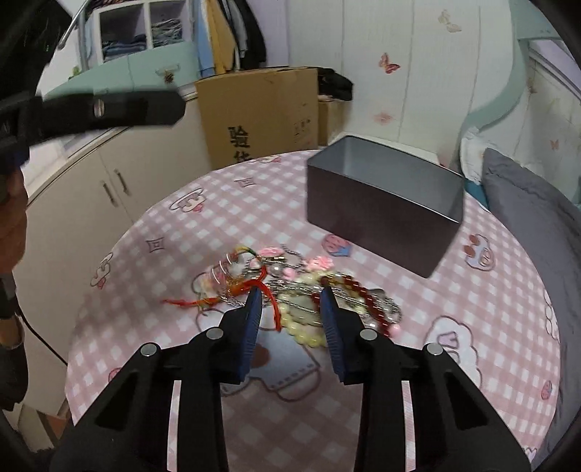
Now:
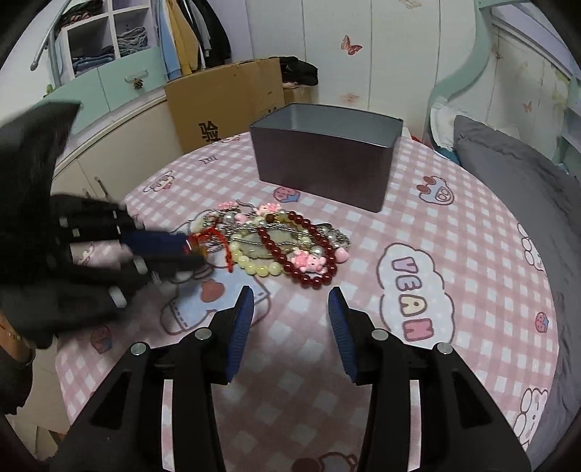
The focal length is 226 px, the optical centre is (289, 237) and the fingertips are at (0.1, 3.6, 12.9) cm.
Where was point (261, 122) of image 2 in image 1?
[317, 160]
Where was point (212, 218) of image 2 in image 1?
[256, 266]
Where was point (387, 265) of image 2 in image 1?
[433, 341]
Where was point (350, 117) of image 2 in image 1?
[405, 165]
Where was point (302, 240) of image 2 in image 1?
[356, 309]
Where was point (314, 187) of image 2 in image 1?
[367, 241]
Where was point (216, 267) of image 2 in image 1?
[260, 329]
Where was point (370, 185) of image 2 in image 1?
[427, 250]
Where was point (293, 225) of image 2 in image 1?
[348, 291]
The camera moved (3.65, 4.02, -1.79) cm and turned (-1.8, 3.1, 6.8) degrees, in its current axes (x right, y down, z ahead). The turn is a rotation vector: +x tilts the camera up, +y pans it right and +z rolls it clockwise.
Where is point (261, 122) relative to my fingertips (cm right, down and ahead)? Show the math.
Match in image 1: (317, 160)
Lens distortion: too large to triangulate
Estimated depth ≈ 21.6 cm
Right of the camera ≈ -2.9 cm
Down from the camera ≈ -12.1 cm
From the fingertips = (right, down, depth) − fingertips = (-2.9, -12.1, 21.6) − (0.1, 3.6, 12.9) = (-3.0, -15.7, 8.7) cm
Between the fingers? no
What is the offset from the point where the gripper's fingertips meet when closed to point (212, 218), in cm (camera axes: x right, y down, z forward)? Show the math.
Match in image 1: (256, 266)
Lens distortion: small
With the camera's turn undone = (256, 266) rotated by (1.8, -3.1, -6.8) degrees = (247, 263)
Shift in y = 263 − 218 = 45 px
Pixels from centre = 263 − 237 = 26 px
Depth = (focal length × move down − pixels from centre × move ahead) / shift = (226 × 4.02 − 26 × (-1.79)) / 45 = (908.52 − (-46.54)) / 45 = 955.06 / 45 = 21.2 cm
Right of the camera ≈ -7.6 cm
Down from the camera ≈ -1.8 cm
From the fingertips = (right, down, depth) − fingertips = (-7.6, -1.8, 21.2) − (0.1, 3.6, 12.9) = (-7.7, -5.4, 8.3) cm
Between the fingers? no
